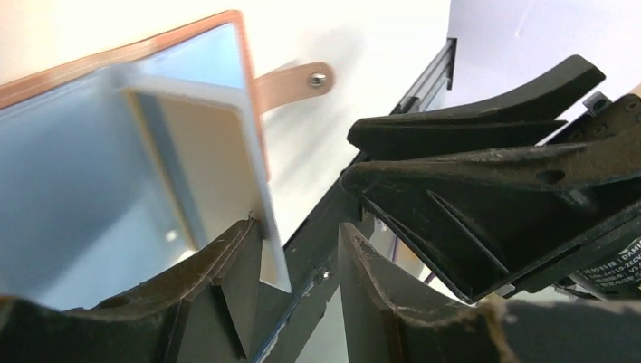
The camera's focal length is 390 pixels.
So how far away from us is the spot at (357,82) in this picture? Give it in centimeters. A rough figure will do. about 35 cm
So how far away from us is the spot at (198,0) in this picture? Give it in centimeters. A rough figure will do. about 17 cm
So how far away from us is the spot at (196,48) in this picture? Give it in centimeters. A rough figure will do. about 18 cm
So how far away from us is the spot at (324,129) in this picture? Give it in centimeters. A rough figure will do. about 31 cm
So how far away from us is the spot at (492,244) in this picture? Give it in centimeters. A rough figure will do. about 17 cm
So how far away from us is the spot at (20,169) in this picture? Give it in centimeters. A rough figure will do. about 12 cm
